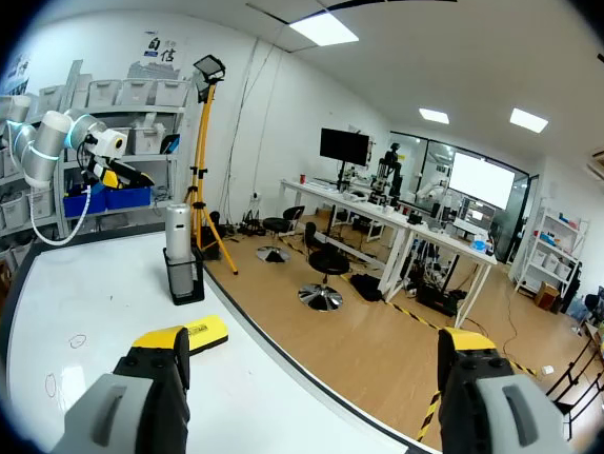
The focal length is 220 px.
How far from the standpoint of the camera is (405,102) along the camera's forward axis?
3533 millimetres

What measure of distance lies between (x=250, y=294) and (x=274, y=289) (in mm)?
212

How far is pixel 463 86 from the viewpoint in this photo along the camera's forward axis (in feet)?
6.399

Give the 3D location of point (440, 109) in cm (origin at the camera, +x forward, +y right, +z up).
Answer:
(307.1, 249.6, 221.0)

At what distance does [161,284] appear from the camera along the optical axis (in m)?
0.425

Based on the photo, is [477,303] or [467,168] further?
[477,303]

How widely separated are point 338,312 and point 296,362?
142.0 centimetres

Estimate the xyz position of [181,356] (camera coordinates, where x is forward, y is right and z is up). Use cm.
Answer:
(7.0, -5.1, -5.2)

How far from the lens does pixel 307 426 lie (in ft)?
0.676

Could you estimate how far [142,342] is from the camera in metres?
0.066

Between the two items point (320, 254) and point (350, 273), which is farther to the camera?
point (350, 273)

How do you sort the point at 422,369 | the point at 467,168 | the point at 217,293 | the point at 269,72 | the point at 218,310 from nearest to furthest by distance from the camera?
the point at 218,310
the point at 217,293
the point at 422,369
the point at 467,168
the point at 269,72

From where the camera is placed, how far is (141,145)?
1389 millimetres

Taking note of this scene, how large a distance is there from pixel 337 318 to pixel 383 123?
4.993 m

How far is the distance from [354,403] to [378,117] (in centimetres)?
541.6

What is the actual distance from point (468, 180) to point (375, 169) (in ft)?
12.646

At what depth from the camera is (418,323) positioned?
1.574 m

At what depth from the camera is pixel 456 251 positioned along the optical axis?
4.403ft

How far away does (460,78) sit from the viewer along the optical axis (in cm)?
179.9

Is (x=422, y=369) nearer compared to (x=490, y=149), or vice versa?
(x=422, y=369)

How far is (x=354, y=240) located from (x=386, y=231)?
1104 mm

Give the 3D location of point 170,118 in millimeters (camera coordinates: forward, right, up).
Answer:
(1586, -1198, 990)

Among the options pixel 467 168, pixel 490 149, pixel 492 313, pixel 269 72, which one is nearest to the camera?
pixel 467 168
